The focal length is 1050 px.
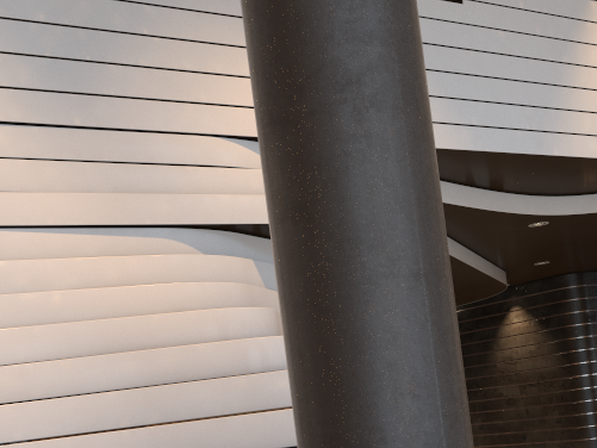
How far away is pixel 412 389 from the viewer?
2.06 m

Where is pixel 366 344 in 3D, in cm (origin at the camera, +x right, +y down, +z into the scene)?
(13, 24, 207)

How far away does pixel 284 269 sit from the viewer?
2203 mm

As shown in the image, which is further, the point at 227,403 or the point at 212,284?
the point at 212,284

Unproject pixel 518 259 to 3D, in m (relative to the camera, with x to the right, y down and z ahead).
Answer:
(2.61, 0.41, 12.49)

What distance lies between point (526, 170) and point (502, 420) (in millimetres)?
8116

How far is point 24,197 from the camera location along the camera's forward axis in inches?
215

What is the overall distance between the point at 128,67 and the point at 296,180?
13.2ft

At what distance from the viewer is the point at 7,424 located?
4.65m

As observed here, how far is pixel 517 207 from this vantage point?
9211 mm

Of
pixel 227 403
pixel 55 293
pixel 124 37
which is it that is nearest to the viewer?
pixel 227 403

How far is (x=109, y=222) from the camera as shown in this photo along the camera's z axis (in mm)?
5670

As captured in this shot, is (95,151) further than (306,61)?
Yes

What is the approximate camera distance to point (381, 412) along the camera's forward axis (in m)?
2.05

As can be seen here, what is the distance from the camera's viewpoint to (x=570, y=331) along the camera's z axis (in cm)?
1468

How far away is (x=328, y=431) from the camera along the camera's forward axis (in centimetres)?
208

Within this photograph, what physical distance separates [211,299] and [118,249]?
1.90 feet

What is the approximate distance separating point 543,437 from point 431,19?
9.13 meters

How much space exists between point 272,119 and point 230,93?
4191mm

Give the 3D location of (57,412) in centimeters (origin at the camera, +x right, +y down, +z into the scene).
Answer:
(-108, 84, 467)

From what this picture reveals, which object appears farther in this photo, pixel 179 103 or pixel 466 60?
pixel 466 60

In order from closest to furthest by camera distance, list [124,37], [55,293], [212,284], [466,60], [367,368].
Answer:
[367,368]
[55,293]
[212,284]
[124,37]
[466,60]

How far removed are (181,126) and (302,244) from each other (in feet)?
13.4
